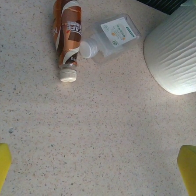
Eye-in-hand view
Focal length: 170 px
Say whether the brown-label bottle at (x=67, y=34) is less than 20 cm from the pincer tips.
no

